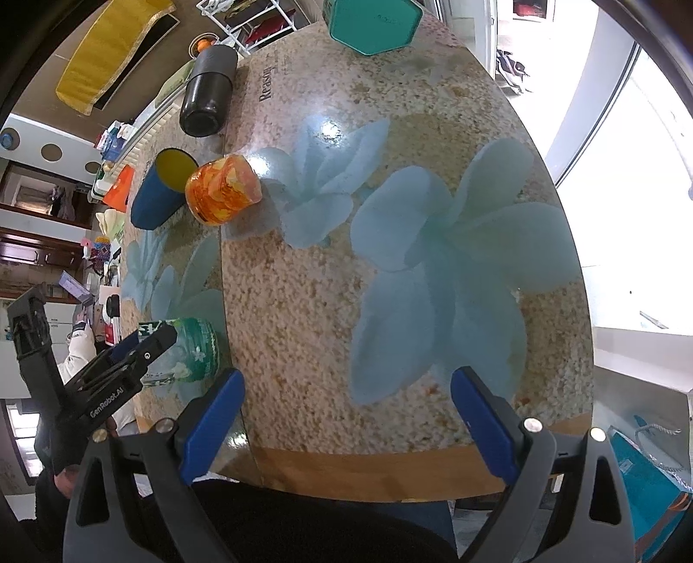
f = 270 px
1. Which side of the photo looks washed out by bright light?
The right side
2. Estimate the camera's range to the cup at pixel (190,351). (in centimetres)
about 21 cm
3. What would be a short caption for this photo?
Gripper over a flower-patterned table
4. From the spot at pixel (386,148), how far is the cup at pixel (190,351) in centimetres?
about 25 cm
5. The spot at pixel (492,363) is less than 40 cm from camera, true? Return a boolean.
true
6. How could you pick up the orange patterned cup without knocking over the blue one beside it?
Approach from the side away from the blue cup
7. Estimate the distance between the camera and the spot at pixel (386,148). (in centimetres)
about 20 cm
